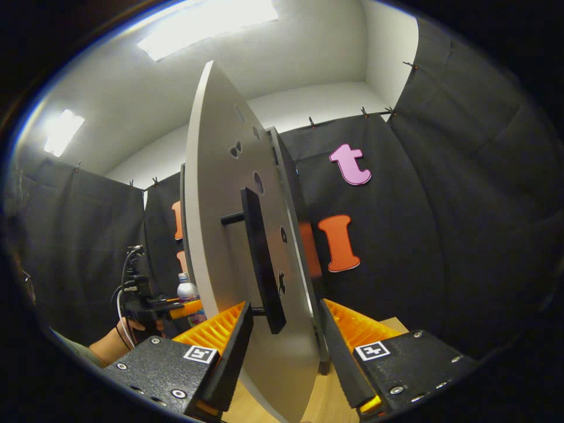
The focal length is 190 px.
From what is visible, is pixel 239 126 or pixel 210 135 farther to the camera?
pixel 239 126

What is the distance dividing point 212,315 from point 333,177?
0.921 m

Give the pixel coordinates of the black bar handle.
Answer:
[260,258]

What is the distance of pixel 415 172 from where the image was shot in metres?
0.796

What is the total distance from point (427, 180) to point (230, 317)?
3.377ft

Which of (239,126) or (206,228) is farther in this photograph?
(239,126)

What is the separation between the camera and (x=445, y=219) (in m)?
0.658

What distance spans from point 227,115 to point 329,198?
0.741 m

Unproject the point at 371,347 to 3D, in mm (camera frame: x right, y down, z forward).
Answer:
(44, 75, 61)

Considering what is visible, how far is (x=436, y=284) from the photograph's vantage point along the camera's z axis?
2.115 feet

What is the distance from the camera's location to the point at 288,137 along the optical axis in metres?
1.065

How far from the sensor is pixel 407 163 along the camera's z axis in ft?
2.682

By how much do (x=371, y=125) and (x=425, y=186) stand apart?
0.517 m

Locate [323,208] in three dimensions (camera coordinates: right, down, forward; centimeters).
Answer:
(20.6, -1.9, 92.1)

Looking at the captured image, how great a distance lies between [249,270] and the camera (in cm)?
20.1

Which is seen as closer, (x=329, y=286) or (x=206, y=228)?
(x=206, y=228)

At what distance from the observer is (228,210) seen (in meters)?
0.199

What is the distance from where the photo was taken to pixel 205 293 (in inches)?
5.16
